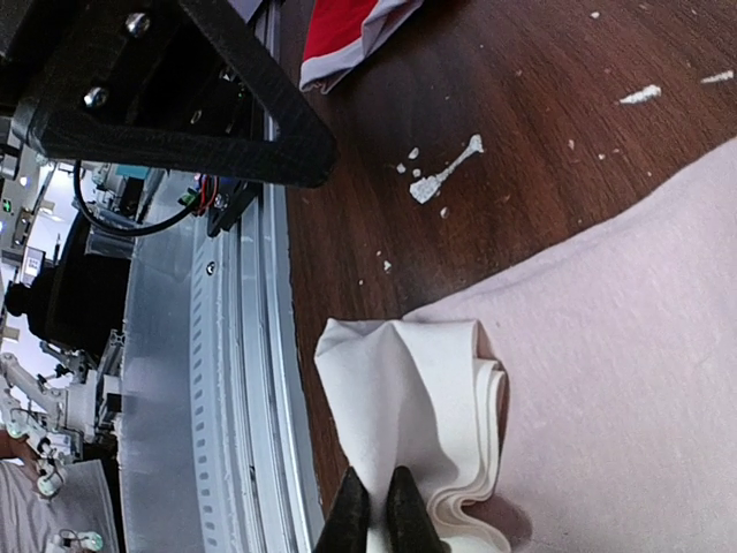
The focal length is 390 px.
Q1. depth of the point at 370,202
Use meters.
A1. 0.151 m

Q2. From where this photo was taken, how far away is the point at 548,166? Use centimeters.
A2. 9.7 cm

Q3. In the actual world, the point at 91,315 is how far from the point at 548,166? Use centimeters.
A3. 117.6 cm

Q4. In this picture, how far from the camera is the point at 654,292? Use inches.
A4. 2.8 in

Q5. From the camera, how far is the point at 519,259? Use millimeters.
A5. 99 mm

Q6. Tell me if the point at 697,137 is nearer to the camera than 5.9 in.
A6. yes

